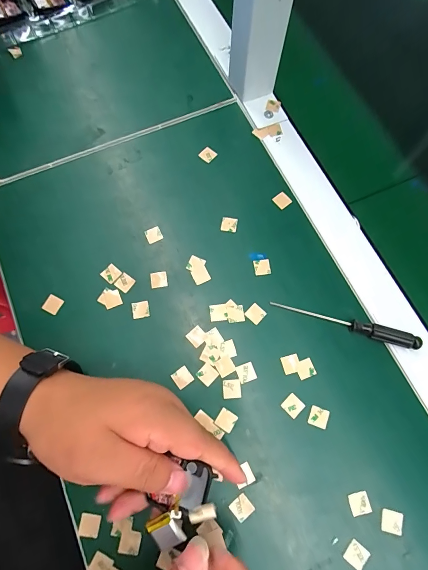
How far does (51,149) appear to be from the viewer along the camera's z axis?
36.0cm

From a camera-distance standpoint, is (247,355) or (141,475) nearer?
(141,475)

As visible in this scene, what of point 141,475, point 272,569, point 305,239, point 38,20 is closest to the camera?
point 141,475

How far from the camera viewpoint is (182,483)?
0.724ft

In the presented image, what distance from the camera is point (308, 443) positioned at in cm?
27.6

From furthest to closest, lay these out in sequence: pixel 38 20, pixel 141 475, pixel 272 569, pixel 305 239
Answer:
pixel 38 20 → pixel 305 239 → pixel 272 569 → pixel 141 475

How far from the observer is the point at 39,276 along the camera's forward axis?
318 millimetres

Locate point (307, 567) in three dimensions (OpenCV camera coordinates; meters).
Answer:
(0.070, 0.213, 0.251)

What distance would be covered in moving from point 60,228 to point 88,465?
23.5 cm

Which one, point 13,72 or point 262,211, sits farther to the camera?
point 13,72

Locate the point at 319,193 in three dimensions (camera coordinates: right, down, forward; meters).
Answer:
(0.123, -0.107, 0.387)

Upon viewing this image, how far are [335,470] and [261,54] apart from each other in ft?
1.283

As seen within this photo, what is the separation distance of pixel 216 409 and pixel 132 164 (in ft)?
0.860

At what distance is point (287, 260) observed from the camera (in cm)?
32.9

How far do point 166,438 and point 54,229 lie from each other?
9.46 inches

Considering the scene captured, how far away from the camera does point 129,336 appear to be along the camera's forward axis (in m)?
0.303

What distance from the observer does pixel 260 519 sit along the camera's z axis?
0.852ft

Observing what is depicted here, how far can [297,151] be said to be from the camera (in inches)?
14.61

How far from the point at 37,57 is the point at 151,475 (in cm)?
48.3

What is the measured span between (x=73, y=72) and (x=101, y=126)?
98 millimetres

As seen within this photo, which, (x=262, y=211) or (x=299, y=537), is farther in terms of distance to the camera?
(x=262, y=211)

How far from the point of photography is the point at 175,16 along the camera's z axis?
16.65 inches

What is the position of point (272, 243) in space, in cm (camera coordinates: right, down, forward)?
(5.9, -4.2, 33.5)
